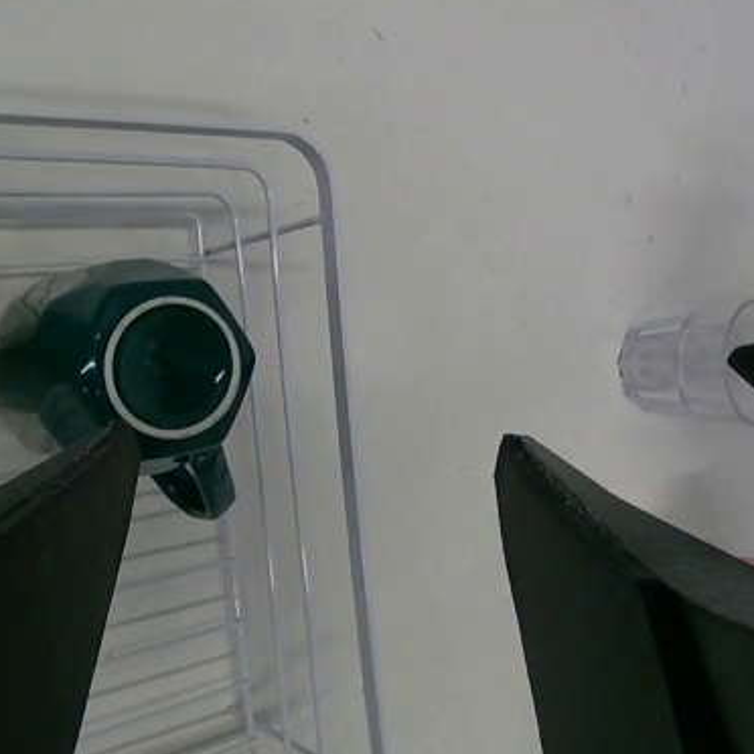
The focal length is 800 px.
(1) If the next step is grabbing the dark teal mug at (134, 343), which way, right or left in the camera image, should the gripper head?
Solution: Left.
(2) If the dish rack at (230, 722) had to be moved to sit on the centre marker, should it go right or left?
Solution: Right.
